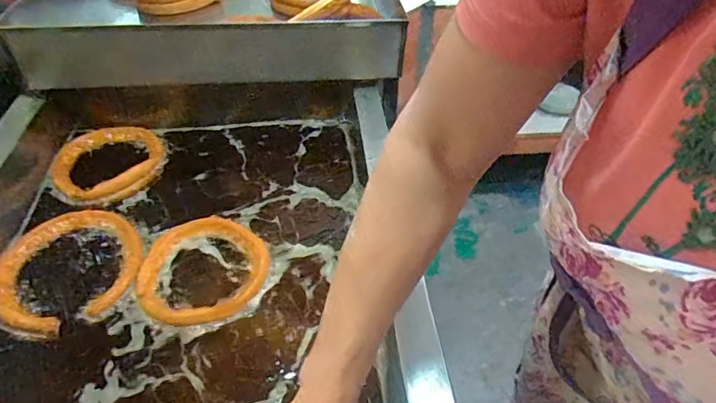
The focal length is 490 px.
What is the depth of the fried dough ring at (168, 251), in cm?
63.1
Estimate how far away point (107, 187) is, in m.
0.772
